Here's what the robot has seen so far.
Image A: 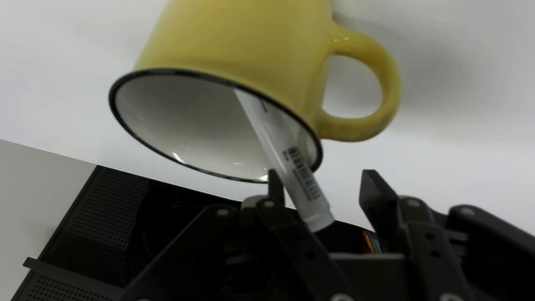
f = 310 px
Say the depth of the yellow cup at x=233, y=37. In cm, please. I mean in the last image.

11.7

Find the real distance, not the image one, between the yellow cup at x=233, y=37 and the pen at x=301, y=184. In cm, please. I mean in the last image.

7.0

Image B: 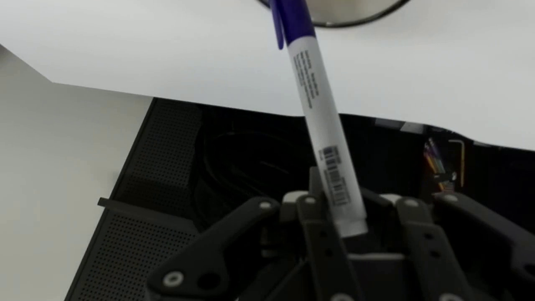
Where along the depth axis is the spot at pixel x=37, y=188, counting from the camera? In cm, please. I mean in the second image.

81.3

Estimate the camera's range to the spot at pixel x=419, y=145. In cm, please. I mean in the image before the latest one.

24.8

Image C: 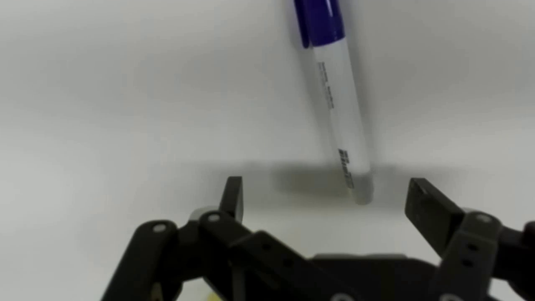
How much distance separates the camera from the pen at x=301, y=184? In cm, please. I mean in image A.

14.2

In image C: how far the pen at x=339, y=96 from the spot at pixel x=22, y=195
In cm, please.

21.3

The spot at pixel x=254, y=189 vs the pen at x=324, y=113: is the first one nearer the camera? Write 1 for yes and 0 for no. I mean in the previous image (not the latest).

0

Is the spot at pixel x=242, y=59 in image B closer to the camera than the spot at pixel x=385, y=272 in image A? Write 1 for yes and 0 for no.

0

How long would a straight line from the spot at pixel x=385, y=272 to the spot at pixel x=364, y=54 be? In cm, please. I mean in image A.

11.2

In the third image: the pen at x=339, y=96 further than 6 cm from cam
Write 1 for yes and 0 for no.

1

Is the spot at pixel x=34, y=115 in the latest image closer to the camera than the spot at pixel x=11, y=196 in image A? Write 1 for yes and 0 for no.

1

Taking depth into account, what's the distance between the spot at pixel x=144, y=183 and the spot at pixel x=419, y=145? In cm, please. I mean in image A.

74.5

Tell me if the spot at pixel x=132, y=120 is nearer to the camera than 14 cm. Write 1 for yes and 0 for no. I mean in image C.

0

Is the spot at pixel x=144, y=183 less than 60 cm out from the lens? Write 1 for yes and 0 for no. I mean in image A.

0

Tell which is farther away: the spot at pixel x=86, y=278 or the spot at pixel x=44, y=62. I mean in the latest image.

spot at pixel x=86, y=278

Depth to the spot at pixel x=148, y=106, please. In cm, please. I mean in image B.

88.3

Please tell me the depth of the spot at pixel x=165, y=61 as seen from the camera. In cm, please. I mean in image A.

11.6

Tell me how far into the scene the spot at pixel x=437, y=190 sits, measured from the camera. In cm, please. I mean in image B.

65.8

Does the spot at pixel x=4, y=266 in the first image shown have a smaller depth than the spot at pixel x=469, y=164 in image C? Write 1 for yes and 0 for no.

0

